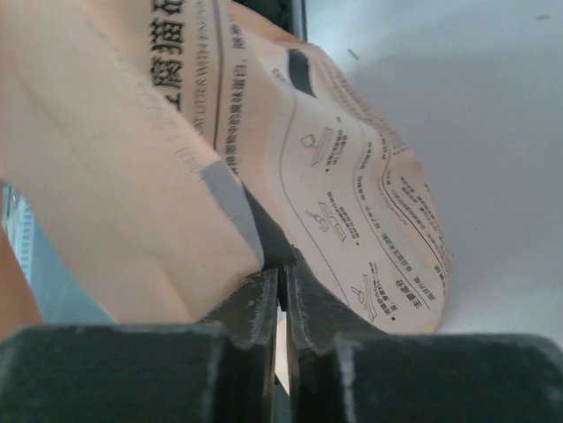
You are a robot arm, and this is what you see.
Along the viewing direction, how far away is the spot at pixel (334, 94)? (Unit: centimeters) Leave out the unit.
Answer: 21.9
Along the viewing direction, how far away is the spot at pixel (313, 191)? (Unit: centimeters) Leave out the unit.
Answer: 20.2
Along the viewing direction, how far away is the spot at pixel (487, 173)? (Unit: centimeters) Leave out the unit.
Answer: 29.5
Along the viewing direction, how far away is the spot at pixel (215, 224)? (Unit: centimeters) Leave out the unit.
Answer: 11.7
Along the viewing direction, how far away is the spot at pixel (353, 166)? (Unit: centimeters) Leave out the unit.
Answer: 21.4
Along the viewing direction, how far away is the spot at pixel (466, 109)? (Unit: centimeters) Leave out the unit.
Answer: 31.0
